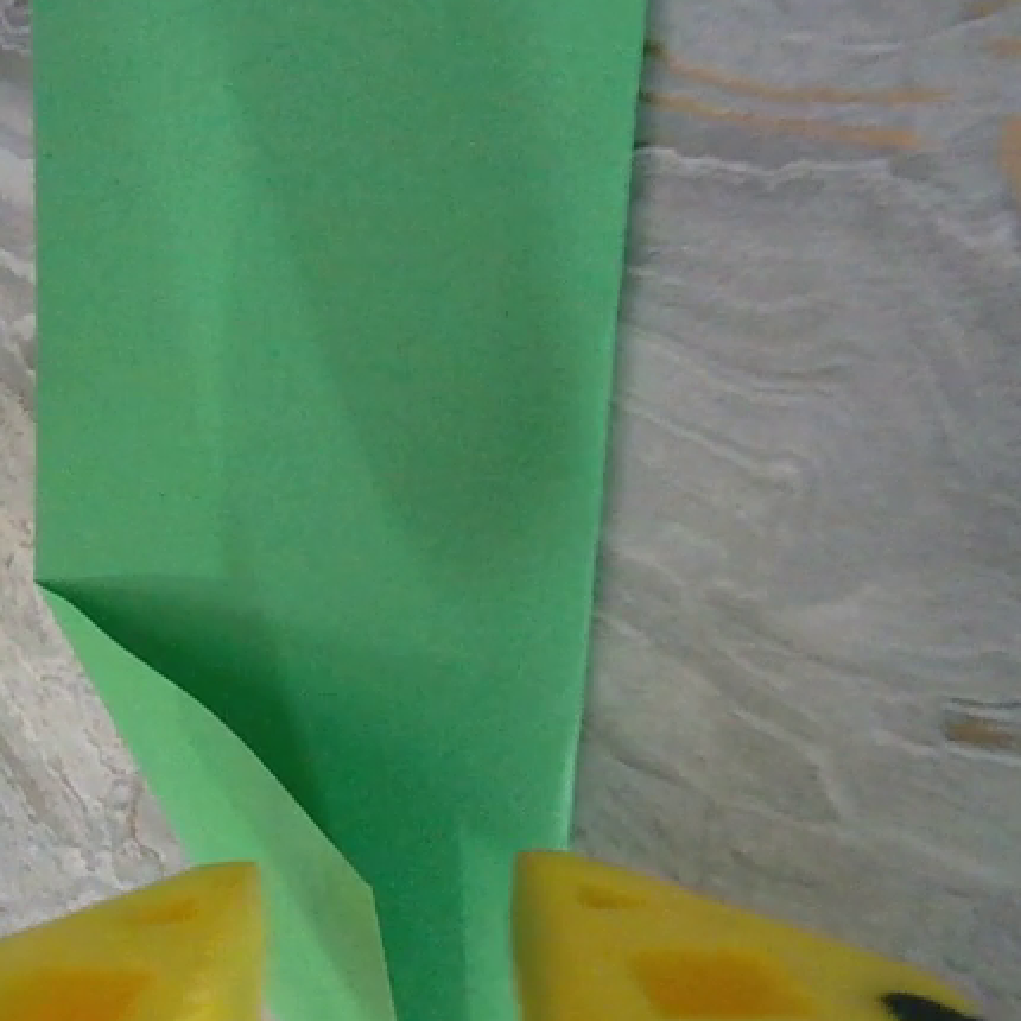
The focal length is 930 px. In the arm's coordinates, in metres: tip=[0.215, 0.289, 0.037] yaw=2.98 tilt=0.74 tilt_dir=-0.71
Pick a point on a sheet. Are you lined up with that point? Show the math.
Sheet: at (328, 335)
Where the gripper would land if lowered straight down: (489, 838)
Offset right in the image ~ -0.022 m
Offset up in the image ~ 0.060 m
Image right, in the arm's axes = (cos(yaw), sin(yaw)) = (cos(2.98), sin(2.98)) = (-0.987, 0.161)
Image up, in the arm's axes = (-sin(yaw), cos(yaw)) = (-0.161, -0.987)
Move = offset right * image right + offset up * image up = -0.022 * (-0.987, 0.161) + 0.060 * (-0.161, -0.987) = (0.012, -0.063) m
Goal = tip + move = (0.215, 0.289) + (0.012, -0.063) = (0.227, 0.226) m
Distance to move = sqrt(0.012**2 + (-0.063)**2) = 0.064 m
Lined up (within 0.02 m)? 0.064 >= 0.02, so no
